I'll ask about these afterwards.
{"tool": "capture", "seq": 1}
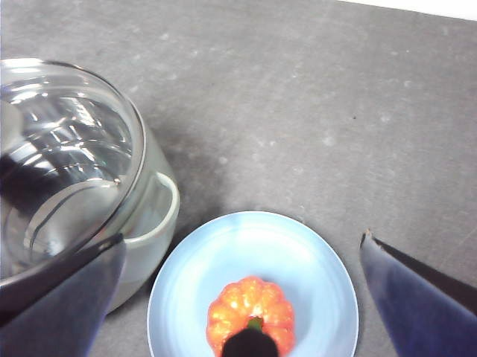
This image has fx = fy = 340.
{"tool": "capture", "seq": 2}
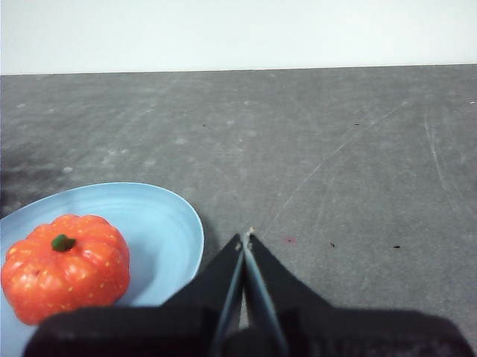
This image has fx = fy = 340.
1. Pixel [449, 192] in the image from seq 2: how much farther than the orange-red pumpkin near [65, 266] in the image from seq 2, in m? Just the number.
0.127
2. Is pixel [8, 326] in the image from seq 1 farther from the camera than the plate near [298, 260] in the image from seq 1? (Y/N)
N
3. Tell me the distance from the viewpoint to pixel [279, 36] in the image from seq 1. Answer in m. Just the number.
0.581
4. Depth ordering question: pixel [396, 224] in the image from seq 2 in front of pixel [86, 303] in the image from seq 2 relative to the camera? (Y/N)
N
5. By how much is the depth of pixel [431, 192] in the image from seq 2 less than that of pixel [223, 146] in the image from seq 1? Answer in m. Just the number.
0.119
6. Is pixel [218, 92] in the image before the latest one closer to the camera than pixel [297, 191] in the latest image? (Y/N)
N
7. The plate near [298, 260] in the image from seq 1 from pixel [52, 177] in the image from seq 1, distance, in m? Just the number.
0.295
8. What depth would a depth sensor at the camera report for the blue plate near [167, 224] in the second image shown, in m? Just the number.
0.313
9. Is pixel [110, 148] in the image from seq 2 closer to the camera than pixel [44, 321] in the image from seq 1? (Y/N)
N
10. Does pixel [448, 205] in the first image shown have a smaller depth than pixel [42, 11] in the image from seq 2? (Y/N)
Y
